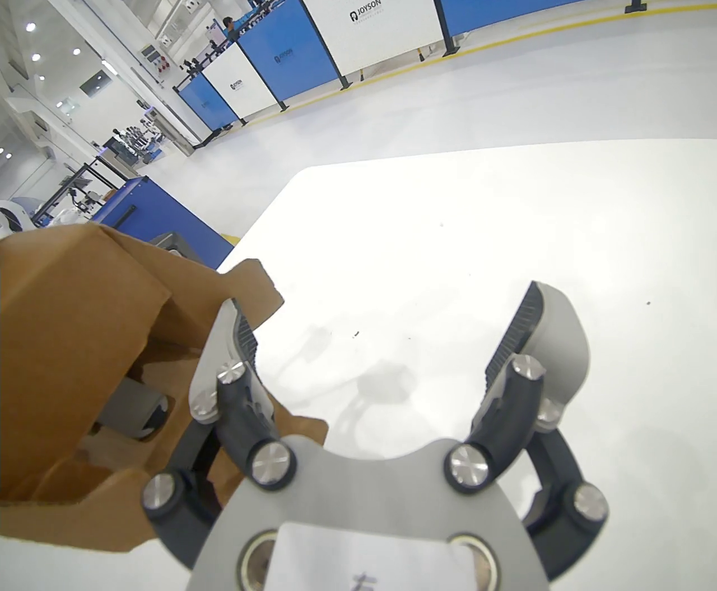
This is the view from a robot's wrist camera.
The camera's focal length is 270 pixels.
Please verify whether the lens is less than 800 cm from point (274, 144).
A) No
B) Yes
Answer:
B) Yes
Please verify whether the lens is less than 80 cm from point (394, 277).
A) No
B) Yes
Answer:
B) Yes
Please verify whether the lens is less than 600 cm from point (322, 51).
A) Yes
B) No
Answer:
A) Yes
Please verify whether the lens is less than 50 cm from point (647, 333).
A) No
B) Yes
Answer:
B) Yes
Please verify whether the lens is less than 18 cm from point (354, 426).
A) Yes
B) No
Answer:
B) No
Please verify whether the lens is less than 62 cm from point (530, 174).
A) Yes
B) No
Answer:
A) Yes
